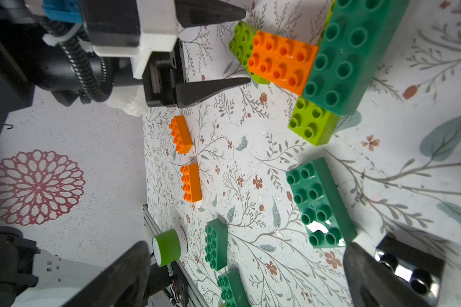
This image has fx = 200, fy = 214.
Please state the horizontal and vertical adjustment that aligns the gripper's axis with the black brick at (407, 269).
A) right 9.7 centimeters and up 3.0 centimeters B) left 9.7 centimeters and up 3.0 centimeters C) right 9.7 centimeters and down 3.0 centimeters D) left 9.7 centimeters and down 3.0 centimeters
C
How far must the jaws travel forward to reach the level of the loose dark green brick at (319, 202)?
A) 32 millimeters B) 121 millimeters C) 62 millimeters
C
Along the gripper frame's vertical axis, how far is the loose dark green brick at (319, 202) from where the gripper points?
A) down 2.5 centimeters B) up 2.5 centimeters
A
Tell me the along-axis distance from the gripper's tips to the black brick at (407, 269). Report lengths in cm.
1.3 centimeters
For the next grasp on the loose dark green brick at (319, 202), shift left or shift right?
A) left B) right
B
